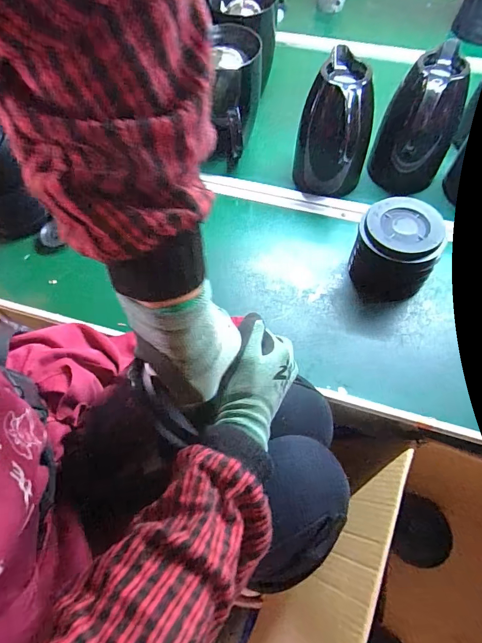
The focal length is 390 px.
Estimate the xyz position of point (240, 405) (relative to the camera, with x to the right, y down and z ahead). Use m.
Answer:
(-0.001, 0.075, 0.342)

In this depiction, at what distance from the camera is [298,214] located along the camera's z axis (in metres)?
0.713

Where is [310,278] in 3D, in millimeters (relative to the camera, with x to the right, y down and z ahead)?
(115, -72, 639)

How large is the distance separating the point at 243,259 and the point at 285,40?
2.225ft

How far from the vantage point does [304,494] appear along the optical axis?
398 mm

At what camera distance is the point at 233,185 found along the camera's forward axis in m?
0.739

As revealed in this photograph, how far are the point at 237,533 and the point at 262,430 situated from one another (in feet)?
0.275

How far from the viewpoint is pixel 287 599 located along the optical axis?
580 mm

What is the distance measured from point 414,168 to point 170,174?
2.254 ft

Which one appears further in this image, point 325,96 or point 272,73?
point 272,73

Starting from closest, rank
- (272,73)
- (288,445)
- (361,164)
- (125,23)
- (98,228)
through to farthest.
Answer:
(125,23)
(98,228)
(288,445)
(361,164)
(272,73)

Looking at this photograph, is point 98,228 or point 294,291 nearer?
point 98,228

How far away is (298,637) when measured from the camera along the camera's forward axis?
1.737ft

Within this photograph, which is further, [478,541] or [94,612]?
[478,541]

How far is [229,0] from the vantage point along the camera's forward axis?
29.56 inches

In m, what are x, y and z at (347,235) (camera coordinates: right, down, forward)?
(0.186, -0.151, 0.675)

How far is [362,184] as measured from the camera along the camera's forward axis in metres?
0.754

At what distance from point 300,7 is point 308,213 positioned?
0.742m

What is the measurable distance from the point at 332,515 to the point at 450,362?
0.320 metres

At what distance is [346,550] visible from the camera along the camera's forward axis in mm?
528

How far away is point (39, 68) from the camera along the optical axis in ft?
0.524

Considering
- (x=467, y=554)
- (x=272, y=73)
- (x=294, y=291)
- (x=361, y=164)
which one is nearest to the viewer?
(x=294, y=291)

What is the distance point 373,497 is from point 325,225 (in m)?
0.445
